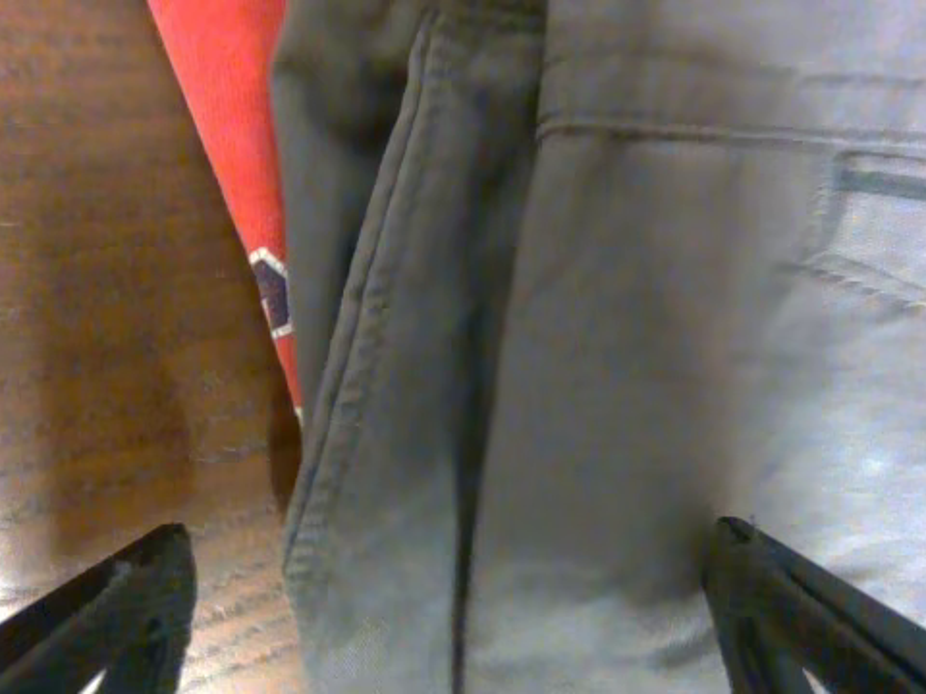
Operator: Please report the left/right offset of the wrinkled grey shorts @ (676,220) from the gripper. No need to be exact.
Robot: right 0.04 metres
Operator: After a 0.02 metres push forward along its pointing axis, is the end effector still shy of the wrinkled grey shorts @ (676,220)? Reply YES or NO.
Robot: YES
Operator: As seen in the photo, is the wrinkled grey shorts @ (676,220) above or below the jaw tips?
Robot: above
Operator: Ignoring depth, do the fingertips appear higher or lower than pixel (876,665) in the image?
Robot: higher
